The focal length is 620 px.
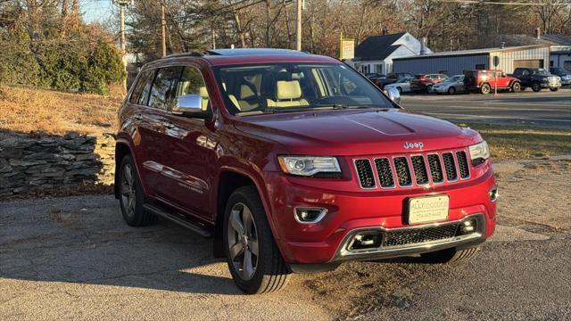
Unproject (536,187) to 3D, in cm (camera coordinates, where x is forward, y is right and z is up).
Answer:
(914, 371, -40)

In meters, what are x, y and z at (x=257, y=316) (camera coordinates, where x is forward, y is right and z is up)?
(4.30, -0.19, -1.08)

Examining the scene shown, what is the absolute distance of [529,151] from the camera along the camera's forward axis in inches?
518

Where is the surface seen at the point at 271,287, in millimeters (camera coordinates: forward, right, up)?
(4566, -102, -937)

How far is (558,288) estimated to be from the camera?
187 inches

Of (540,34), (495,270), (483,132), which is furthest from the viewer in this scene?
(540,34)

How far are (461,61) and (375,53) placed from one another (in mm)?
18507

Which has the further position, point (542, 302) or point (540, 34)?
point (540, 34)

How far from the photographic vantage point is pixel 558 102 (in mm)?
31172

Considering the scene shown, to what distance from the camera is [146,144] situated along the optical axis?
21.3 feet

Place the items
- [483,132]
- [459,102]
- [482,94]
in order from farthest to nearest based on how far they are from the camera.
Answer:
[482,94]
[459,102]
[483,132]

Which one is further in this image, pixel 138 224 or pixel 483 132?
pixel 483 132

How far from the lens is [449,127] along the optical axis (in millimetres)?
4773

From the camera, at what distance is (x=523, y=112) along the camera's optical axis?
2434 cm

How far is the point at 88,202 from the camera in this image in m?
8.49

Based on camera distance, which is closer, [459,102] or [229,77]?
[229,77]

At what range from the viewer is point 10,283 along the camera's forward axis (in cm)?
511

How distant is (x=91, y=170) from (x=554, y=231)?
707 cm

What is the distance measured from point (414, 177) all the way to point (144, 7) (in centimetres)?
4816

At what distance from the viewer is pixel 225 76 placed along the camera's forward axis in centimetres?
555

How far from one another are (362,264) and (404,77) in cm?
4993

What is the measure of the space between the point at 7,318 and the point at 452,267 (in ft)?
11.5

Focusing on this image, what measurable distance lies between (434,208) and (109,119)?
14.5 metres
